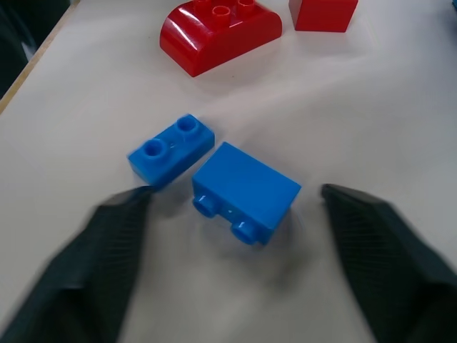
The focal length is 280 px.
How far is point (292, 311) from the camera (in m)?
0.085
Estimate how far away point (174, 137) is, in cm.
10.8
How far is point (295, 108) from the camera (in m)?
0.134
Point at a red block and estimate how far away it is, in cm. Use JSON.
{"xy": [329, 16], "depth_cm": 16.1}
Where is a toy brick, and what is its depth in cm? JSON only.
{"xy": [167, 155], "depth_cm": 10.4}
